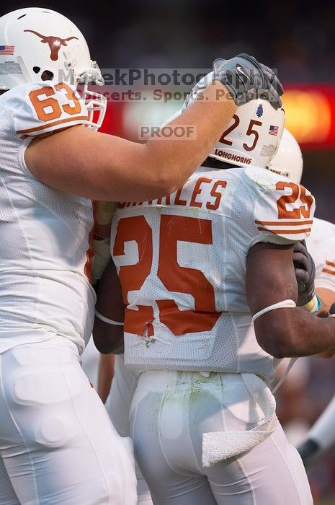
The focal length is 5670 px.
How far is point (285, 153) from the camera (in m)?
14.840
